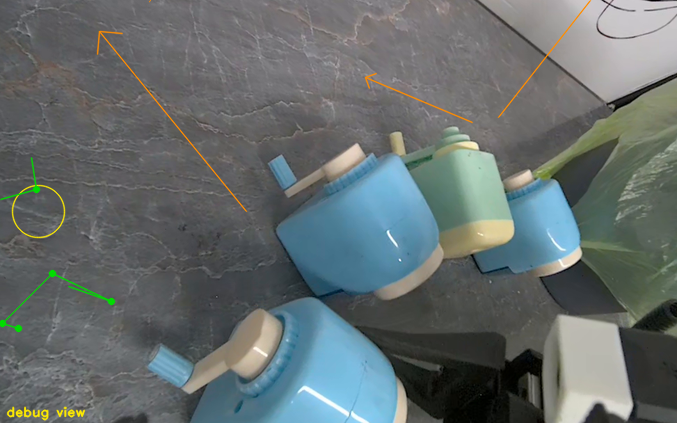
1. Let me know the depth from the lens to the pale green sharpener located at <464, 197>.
0.311 meters.
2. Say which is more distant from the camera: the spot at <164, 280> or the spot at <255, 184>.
The spot at <255, 184>.
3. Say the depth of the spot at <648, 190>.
0.350 meters.
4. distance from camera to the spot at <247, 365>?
0.196 meters.
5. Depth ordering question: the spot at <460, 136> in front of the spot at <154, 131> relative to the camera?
No.
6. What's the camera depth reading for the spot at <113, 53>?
0.261 meters.
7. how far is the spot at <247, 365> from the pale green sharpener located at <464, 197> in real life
0.180 meters.
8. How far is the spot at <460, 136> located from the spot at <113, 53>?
0.230 meters.
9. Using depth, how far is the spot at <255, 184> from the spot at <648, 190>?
0.299 meters.
